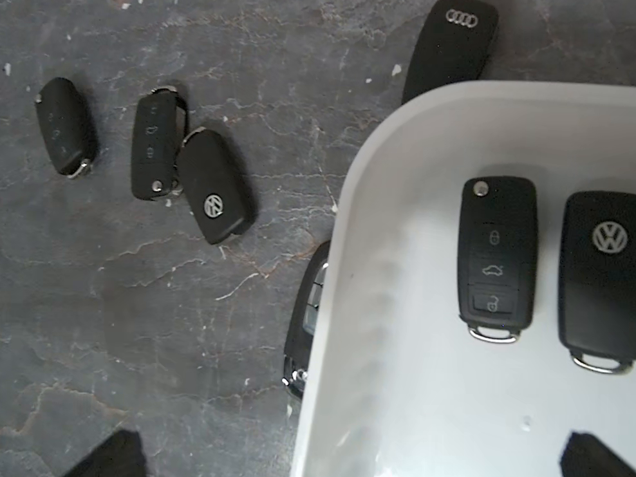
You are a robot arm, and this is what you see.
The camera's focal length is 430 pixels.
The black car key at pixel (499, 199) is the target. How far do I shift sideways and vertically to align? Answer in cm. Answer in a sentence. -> To face the black car key at pixel (499, 199) head-on, the hand should translate 6.1 cm to the right and 0.4 cm up.
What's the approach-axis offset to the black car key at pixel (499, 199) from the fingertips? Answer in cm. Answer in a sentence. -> Along where the gripper points, the separation between its tips and the black car key at pixel (499, 199) is 11.1 cm.
